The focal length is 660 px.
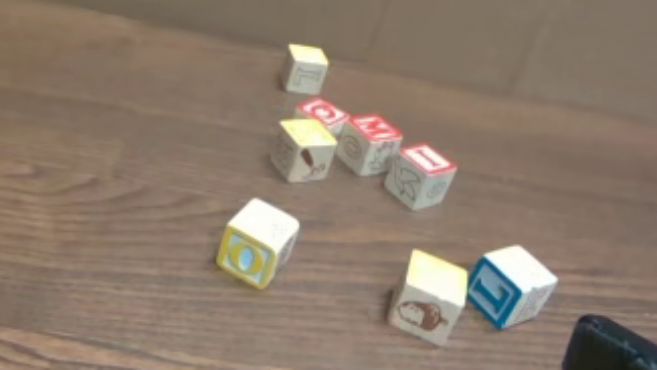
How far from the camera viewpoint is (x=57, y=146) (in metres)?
0.39

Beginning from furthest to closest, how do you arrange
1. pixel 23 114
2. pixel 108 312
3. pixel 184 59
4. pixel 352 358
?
pixel 184 59 > pixel 23 114 > pixel 352 358 > pixel 108 312

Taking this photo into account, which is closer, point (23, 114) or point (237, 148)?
point (23, 114)

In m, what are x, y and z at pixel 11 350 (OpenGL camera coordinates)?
(-0.136, -0.072, -0.270)

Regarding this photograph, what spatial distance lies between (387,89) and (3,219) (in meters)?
0.37

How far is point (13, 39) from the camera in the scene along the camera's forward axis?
482 mm

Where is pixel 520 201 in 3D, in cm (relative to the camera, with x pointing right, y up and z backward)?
(13.4, -1.0, -50.7)

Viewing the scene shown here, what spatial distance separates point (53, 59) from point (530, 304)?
367 mm

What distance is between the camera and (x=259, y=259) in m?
0.34

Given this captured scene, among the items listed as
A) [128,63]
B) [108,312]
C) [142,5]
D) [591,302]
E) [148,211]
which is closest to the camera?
[108,312]

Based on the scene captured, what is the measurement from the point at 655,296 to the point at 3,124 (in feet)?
1.40

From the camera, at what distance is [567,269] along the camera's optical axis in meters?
0.46

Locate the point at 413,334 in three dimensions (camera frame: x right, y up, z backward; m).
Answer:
(0.041, -0.076, -0.361)

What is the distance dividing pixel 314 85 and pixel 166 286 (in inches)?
10.20

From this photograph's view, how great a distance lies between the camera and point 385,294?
14.98 inches

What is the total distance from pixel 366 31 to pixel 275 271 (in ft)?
1.09

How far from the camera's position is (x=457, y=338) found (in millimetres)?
369

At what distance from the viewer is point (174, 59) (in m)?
0.53

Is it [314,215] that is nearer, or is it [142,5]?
[314,215]

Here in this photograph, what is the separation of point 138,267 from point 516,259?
206mm

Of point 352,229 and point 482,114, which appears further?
point 482,114

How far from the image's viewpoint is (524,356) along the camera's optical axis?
1.230 feet

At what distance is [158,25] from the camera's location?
0.58 metres
